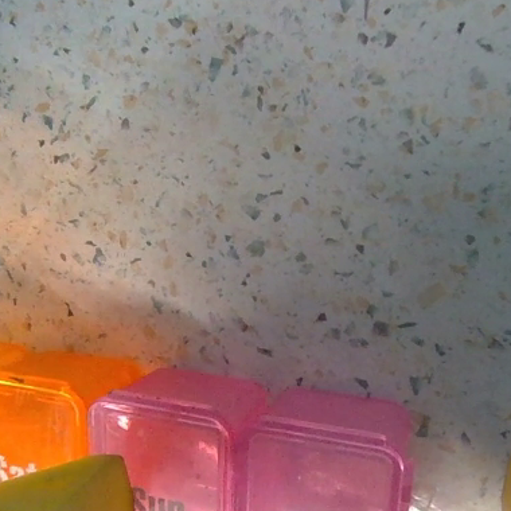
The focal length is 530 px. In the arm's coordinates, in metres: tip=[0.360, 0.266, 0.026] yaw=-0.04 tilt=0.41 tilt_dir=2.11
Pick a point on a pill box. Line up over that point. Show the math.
Pill box: pixel (327, 479)
Going straight down, the gripper lands at: (315, 479)
Gap right in the picture ≈ 0.004 m
Gap up in the picture ≈ 0.004 m
Picture right, in the arm's axes = (cos(yaw), sin(yaw)) = (cos(-0.04), sin(-0.04)) = (0.999, -0.040)
Picture up, in the arm's axes = (-sin(yaw), cos(yaw)) = (0.040, 0.999)
Move = gap right × picture right + gap up × picture up = 0.004 × (0.999, -0.040) + 0.004 × (0.040, 0.999) = (0.004, 0.004) m
New position = tip + move = (0.360, 0.266) + (0.004, 0.004) = (0.364, 0.270) m
Distance to move = √(0.004² + 0.004²) = 0.006 m
Already lined up (within 0.02 m)? 0.006 < 0.02, so yes
